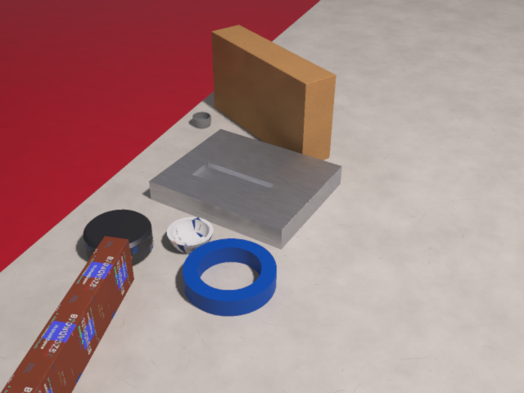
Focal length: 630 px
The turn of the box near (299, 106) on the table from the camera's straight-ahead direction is 36°.
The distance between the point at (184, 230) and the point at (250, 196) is 10.1 cm.
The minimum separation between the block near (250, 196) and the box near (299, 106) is 0.7 cm.
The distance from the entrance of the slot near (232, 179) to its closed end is 0.8 cm.
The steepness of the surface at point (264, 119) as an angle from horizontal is 90°.
